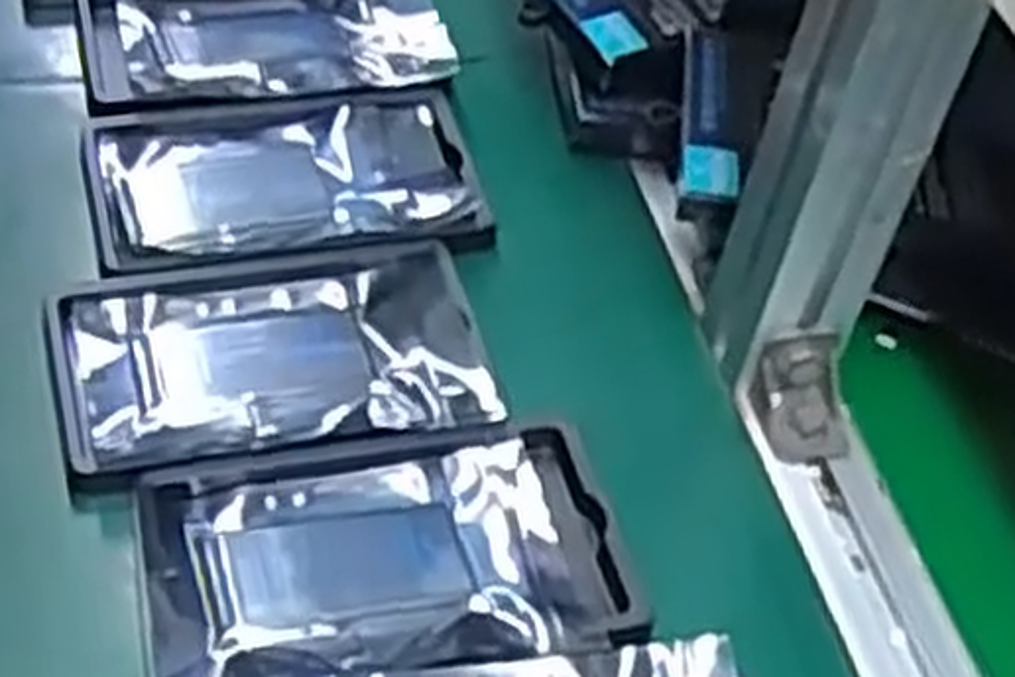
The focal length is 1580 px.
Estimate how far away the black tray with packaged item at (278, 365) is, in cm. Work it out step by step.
Edges: (55, 394), (478, 327)
Real size ≈ 16.0 cm
Size in pixels = sqrt((478 - 55)^2 + (394 - 327)^2) = 428 px
Depth = focal length * real size / size in pixels = 1580 * 16.0 / 428 = 59.1 cm
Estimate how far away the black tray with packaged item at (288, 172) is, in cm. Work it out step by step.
Edges: (91, 198), (473, 167)
Real size ≈ 16.1 cm
Size in pixels = sqrt((473 - 91)^2 + (198 - 167)^2) = 383 px
Depth = focal length * real size / size in pixels = 1580 * 16.1 / 383 = 66.4 cm
